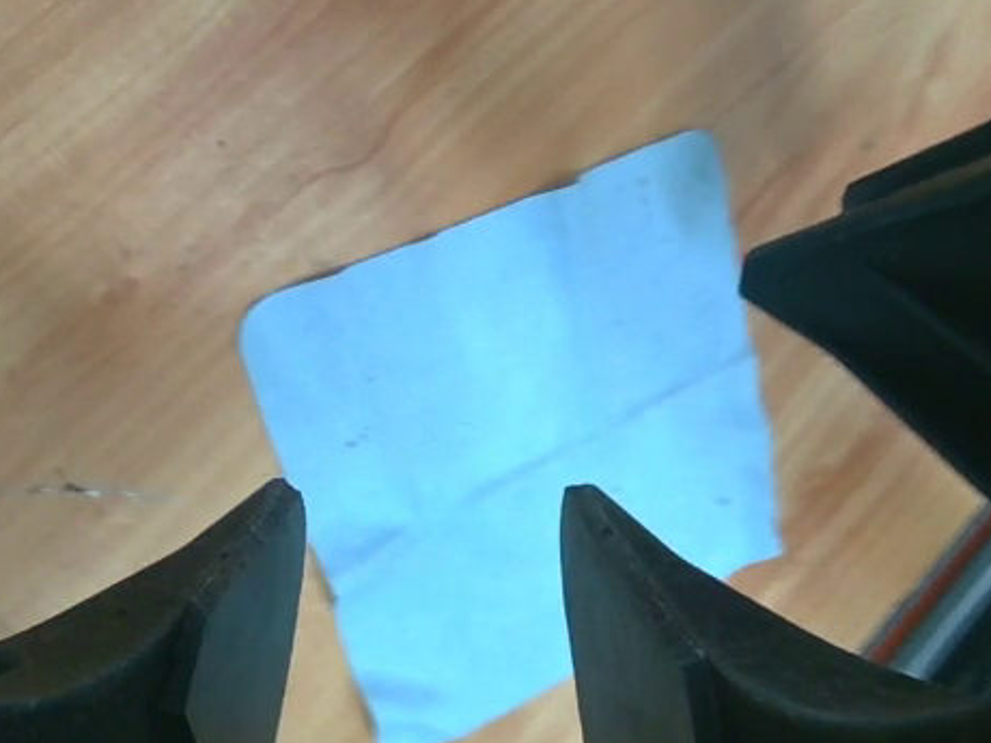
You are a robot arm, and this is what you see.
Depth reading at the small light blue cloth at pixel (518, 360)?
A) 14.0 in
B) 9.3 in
B)
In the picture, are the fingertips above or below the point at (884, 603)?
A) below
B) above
B)
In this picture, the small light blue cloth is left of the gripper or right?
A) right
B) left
A)
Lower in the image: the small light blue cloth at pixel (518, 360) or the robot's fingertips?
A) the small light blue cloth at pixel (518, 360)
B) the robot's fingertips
B)
